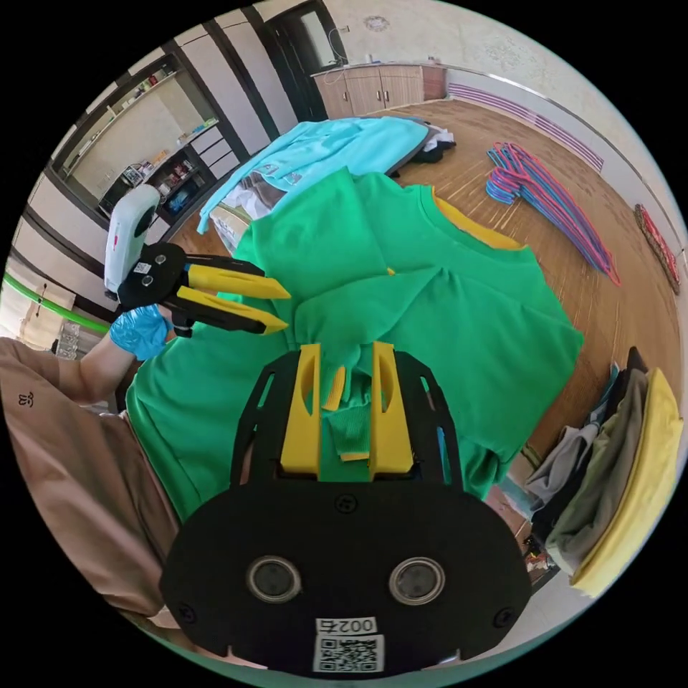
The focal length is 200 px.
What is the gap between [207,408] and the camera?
0.256 metres

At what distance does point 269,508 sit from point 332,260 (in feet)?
0.977

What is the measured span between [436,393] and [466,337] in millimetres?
193

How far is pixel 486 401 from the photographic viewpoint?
20.1 centimetres

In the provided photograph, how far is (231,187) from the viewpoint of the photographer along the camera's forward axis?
1.675 feet

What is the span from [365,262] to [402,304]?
0.271ft

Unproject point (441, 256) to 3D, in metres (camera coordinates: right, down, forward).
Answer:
(0.150, -0.145, 0.279)

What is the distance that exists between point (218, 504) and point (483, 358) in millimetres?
281

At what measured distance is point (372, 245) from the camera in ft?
0.934

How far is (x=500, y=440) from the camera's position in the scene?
0.594 ft

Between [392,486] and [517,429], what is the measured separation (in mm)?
246

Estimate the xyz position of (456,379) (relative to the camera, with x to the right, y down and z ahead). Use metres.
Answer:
(0.131, 0.037, 0.218)

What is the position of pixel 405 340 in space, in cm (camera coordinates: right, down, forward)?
(7.4, -1.0, 24.5)

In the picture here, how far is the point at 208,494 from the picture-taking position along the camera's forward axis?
0.675ft

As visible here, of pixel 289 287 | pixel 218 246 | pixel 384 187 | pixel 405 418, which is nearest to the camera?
pixel 405 418

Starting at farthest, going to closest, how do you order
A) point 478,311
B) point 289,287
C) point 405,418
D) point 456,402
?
point 289,287, point 478,311, point 456,402, point 405,418

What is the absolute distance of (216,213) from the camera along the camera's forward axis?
51.8 cm

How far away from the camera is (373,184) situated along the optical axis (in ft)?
1.091

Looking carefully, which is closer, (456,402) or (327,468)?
(456,402)

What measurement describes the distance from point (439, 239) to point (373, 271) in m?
0.140

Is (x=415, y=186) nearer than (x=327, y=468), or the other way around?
(x=327, y=468)

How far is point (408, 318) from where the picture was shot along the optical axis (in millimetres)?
252

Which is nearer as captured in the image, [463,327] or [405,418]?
[405,418]
